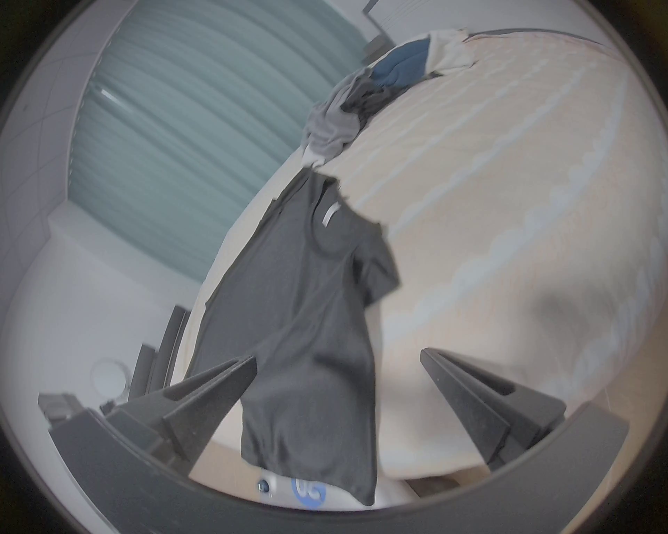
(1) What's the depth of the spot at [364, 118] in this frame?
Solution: 35.5 cm
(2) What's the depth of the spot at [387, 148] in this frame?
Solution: 22.9 cm
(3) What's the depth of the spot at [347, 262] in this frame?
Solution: 14.9 cm
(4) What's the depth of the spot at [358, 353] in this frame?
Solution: 11.0 cm
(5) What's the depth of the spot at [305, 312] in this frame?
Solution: 16.3 cm
